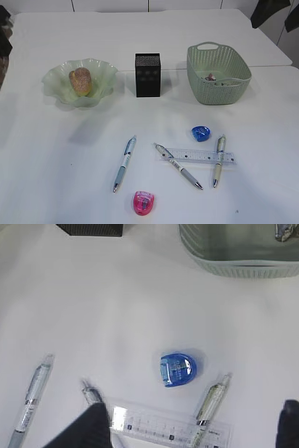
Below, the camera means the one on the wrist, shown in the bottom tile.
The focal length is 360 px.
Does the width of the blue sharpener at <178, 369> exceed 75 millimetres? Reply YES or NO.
NO

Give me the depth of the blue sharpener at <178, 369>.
15.7 inches

